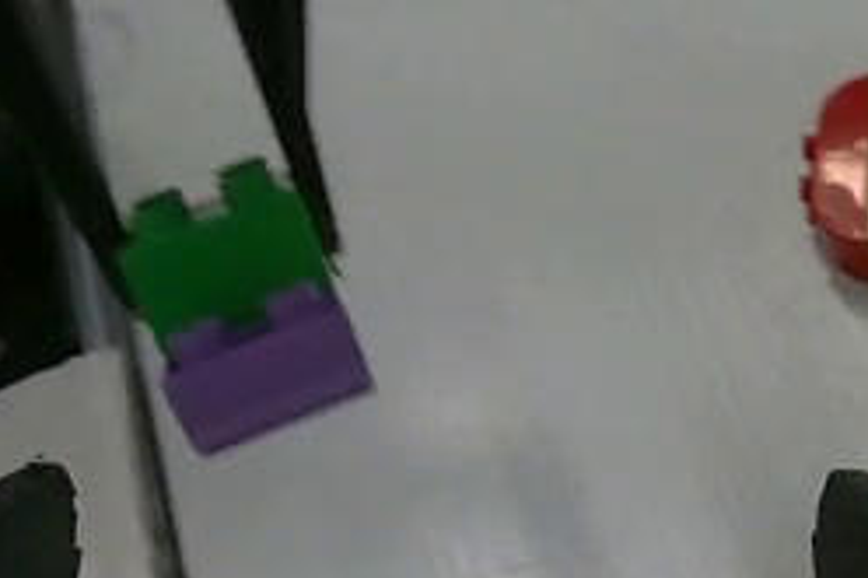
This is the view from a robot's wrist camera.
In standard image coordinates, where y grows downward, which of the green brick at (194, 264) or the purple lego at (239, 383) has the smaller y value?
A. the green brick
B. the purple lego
A
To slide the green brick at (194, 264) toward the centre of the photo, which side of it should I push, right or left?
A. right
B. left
B
